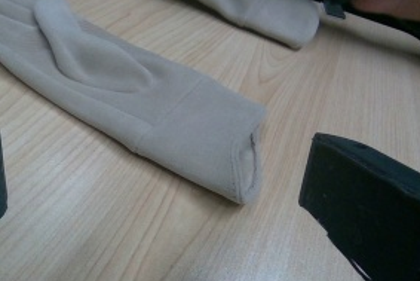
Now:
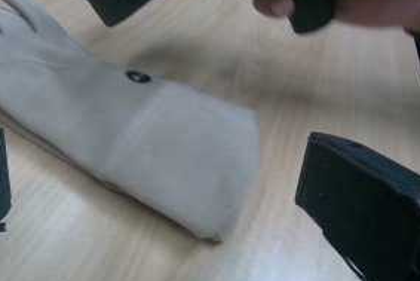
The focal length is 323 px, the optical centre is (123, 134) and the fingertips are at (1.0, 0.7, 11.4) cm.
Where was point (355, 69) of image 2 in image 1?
[369, 74]
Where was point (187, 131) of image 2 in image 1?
[208, 118]
